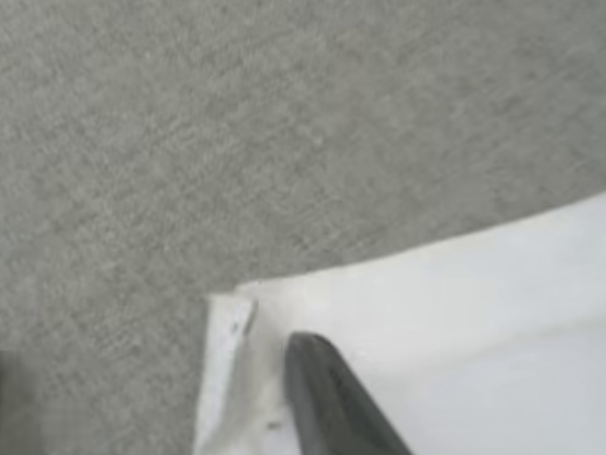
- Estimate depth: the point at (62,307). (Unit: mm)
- 100 millimetres.
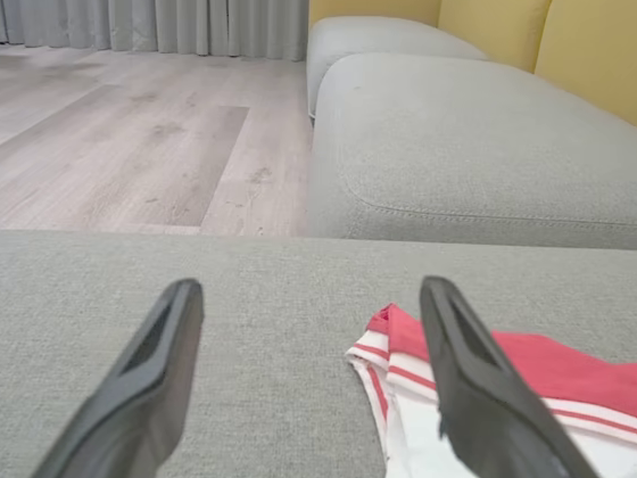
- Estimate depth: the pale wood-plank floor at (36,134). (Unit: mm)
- 1823 millimetres.
